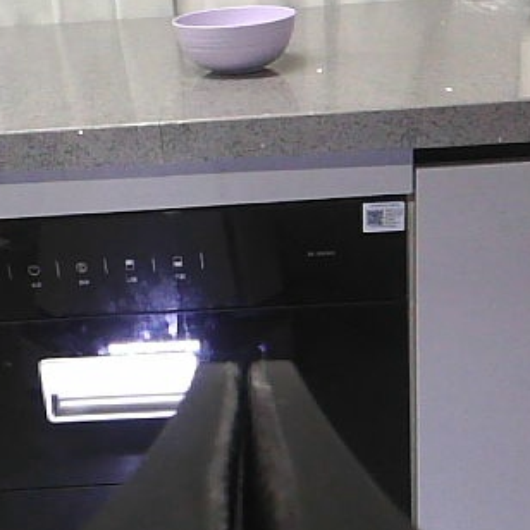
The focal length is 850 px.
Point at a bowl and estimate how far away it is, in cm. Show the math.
Position in the image: (226, 40)
Opposite edges: (179, 39), (288, 39)
Size in pixels = 288 - 179 = 109 px
Real size: about 11.1 cm
Depth = focal length * real size / size in pixels = 850 * 11.1 / 109 = 86.6 cm
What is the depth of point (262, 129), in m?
0.746
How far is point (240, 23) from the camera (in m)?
0.969
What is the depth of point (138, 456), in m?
0.908
